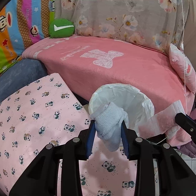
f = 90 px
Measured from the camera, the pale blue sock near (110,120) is 4.1 inches away.
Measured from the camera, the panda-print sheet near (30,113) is 11.6 inches away.
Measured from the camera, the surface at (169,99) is 13.3 inches away.
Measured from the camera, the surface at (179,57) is 16.2 inches away.
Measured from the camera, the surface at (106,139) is 4.2 inches away.
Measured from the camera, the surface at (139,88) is 15.1 inches away.
